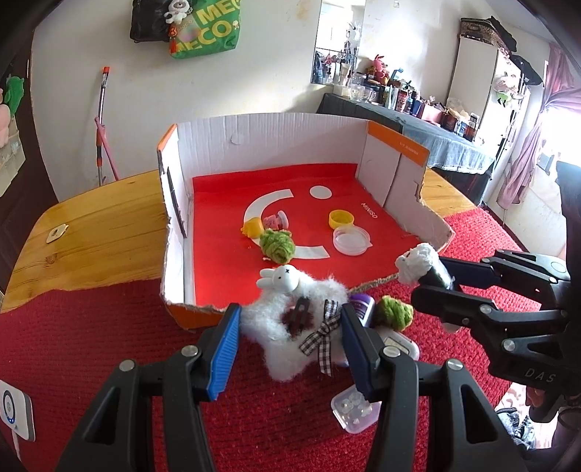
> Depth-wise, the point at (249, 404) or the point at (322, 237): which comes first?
The point at (249, 404)
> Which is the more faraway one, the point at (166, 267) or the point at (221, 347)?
The point at (166, 267)
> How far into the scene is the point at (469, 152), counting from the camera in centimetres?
93.8 cm
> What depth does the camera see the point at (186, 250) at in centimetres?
22.1 cm
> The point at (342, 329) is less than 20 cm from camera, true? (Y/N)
Y
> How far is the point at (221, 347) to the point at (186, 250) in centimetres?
16.8 cm
